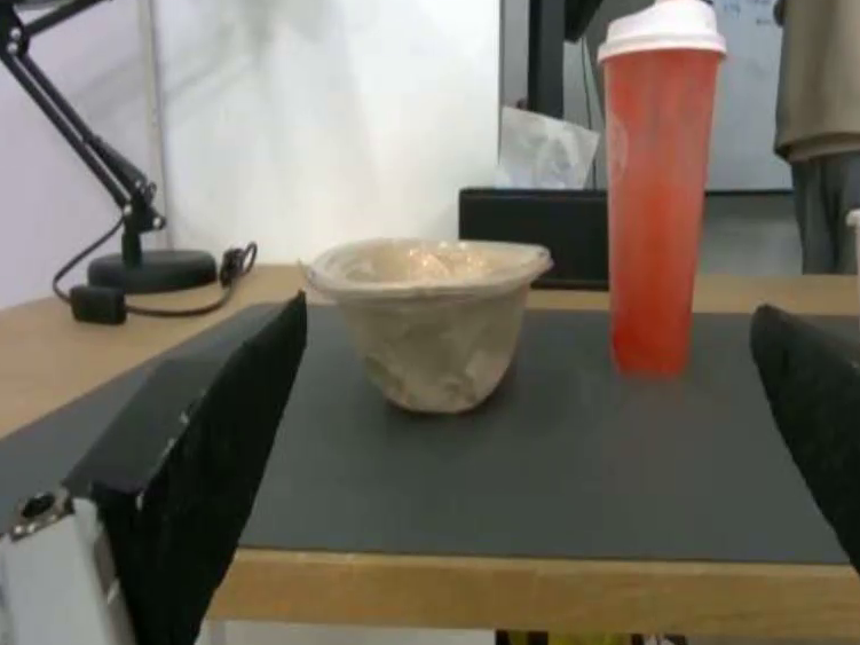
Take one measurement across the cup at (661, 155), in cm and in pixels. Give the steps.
True span ≈ 7.0 cm
Endpoints: (606, 149), (707, 161)
Span in pixels = sqrt((707 - 606)^2 + (161 - 149)^2) = 102 px
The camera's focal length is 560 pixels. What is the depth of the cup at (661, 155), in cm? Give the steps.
Depth = focal length * true span / span in pixels = 560 * 7.0 / 102 = 38.4 cm
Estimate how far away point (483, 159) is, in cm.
84.5
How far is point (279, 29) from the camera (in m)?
0.833
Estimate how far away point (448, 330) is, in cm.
30.4
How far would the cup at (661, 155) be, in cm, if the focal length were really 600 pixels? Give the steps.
Depth = focal length * true span / span in pixels = 600 * 7.0 / 102 = 41.2 cm
